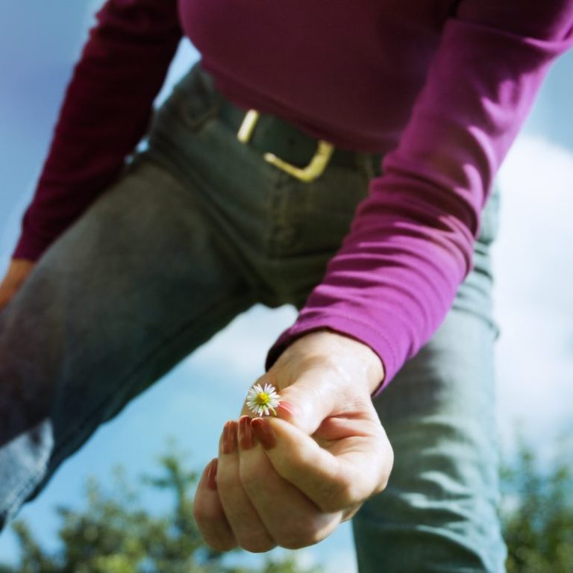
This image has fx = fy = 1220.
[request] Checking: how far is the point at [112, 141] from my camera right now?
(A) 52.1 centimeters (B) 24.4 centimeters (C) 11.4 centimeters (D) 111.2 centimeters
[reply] D
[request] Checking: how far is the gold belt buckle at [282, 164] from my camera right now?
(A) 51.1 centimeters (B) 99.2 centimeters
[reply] B
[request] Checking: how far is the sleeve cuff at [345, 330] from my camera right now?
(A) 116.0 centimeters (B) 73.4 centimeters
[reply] B
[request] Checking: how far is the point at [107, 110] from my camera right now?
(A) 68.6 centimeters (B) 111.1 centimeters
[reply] B
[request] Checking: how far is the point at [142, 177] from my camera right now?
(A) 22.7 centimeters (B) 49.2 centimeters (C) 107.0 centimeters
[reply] C
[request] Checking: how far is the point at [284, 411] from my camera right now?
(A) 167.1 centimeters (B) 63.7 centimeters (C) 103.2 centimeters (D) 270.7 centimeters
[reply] B
